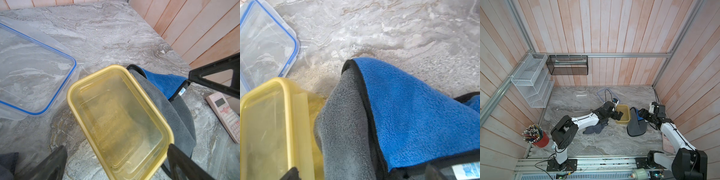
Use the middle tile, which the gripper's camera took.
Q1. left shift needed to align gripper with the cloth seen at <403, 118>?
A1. no

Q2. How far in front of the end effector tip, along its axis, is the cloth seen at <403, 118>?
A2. Looks like 0.075 m.

